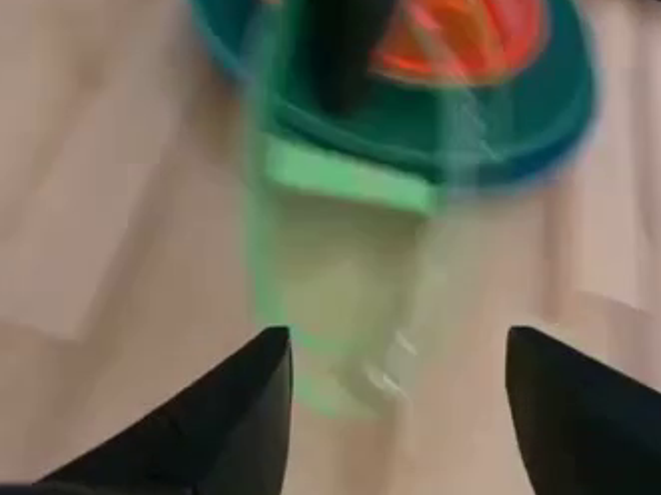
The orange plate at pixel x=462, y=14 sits 15.5 inches from the camera.
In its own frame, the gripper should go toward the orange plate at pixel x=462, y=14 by 2.3 inches right and 1.8 inches up.
